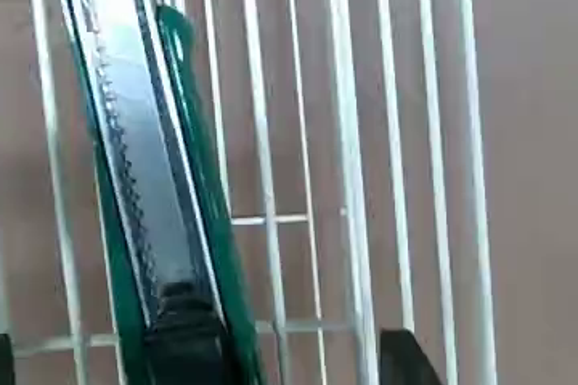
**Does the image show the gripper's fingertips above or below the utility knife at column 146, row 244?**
Below

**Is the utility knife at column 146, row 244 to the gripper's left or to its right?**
Left

